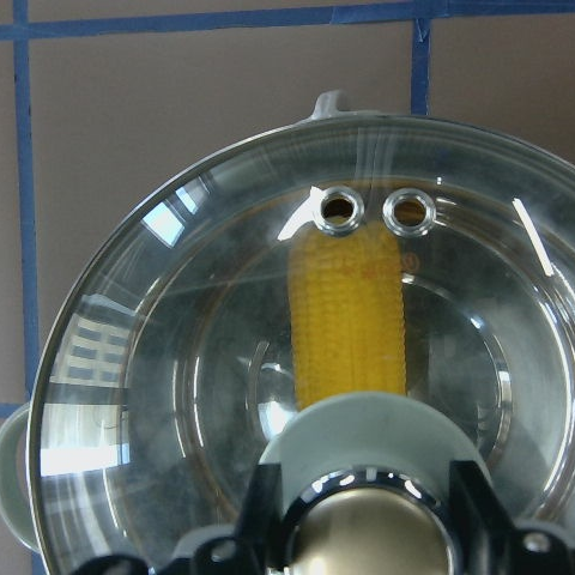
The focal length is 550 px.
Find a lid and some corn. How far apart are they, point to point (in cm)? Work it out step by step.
Lid: pixel (437, 262), depth ~ 24.0 cm
Corn: pixel (345, 286), depth ~ 22.4 cm
Difference across the image ~ 4.2 cm
Depth difference = 24.0 - 22.4 = 1.6 cm
Straight-line distance = sqrt(difference across the image**2 + depth difference**2) = sqrt(4.2**2 + 1.6**2) = 4.5 cm
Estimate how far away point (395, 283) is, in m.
0.23
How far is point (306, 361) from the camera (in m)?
0.23
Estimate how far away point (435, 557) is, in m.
0.13
